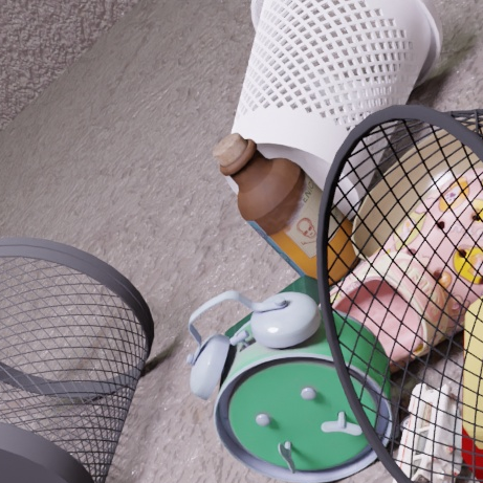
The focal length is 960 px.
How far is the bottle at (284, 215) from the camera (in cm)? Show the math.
Edge pixels: (223, 138), (347, 273)
Real span ≈ 16.2 cm
Span in the image = sqrt((347 - 223)^2 + (273 - 138)^2) = 183 px
Distance from the camera = focal length * real span / span in the image = 960 * 16.2 / 183 = 85.0 cm
